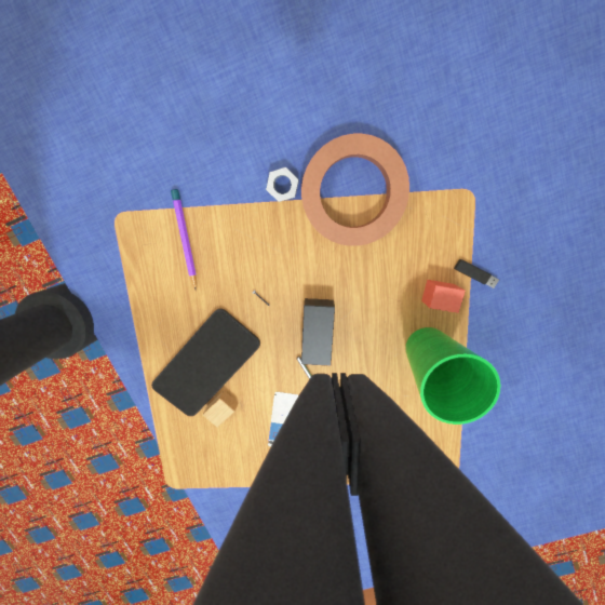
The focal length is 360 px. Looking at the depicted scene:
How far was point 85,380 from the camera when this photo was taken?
1.444 metres

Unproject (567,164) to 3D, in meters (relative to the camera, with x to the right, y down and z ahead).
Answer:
(0.291, -0.151, 0.390)

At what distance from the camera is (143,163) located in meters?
0.406

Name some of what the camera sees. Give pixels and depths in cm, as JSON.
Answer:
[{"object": "block", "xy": [443, 296], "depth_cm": 40.0}, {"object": "nut", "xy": [272, 182], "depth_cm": 39.0}, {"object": "USB stick", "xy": [475, 273], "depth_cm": 41.7}, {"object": "cup", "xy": [453, 379], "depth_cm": 41.3}, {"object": "box", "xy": [318, 332], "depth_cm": 41.7}, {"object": "pencil", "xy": [184, 236], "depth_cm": 41.7}]

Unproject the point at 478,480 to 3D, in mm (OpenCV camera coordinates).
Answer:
(248, 251, 503)

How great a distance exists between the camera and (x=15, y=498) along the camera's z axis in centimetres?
161.8

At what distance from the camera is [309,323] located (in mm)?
415

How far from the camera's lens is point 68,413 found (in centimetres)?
148.8

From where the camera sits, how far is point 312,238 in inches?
16.57

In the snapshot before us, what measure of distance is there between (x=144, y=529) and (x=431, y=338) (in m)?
1.822

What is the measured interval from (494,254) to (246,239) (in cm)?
29.3

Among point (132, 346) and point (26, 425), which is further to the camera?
point (26, 425)

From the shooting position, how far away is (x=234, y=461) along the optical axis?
1.669 ft

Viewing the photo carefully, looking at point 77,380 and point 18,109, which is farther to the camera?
point 77,380

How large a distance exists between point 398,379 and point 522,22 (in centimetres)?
40.9

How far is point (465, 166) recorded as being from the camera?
395 millimetres

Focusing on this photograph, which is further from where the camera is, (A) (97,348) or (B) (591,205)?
(A) (97,348)

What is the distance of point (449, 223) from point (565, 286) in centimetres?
16.3
